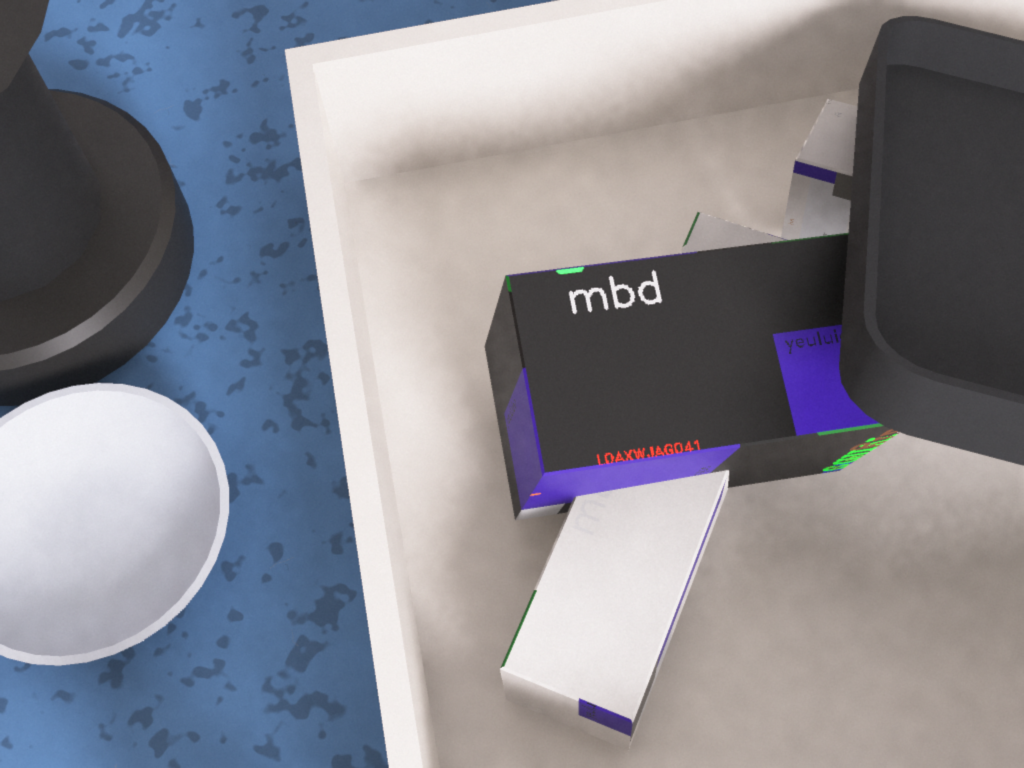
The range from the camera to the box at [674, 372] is 0.397 m.
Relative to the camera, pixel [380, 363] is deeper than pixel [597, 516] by 0.075 m.
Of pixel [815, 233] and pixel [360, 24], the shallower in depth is pixel [815, 233].
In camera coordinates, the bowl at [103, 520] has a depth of 0.473 m.
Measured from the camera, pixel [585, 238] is 0.519 m away.
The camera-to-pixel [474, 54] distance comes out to 0.484 m.
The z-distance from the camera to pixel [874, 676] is 0.435 m.
